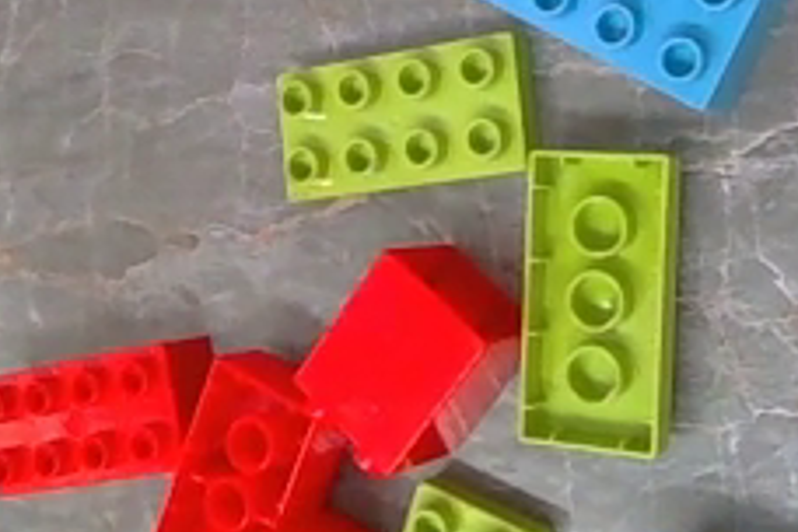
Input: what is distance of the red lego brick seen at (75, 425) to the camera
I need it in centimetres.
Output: approximately 34.8 centimetres
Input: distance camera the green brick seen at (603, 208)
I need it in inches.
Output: approximately 11.8 inches
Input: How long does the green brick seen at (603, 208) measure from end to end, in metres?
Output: approximately 0.064 metres
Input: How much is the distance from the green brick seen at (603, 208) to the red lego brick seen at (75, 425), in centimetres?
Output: approximately 15.0 centimetres
